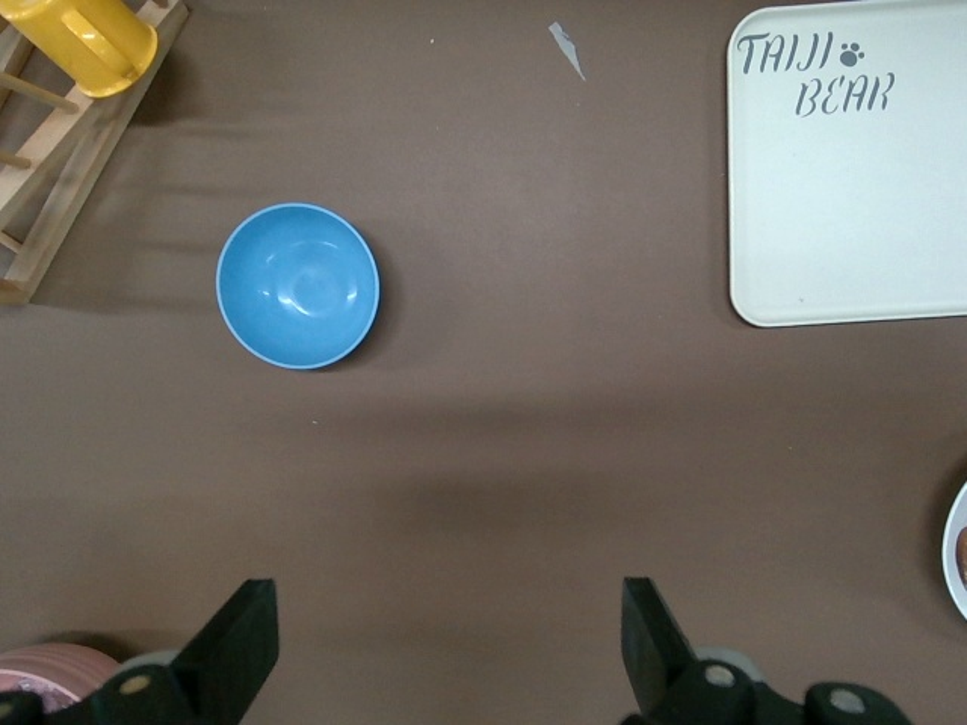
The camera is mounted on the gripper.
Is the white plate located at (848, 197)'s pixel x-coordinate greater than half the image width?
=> yes
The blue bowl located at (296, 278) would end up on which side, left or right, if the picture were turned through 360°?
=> left
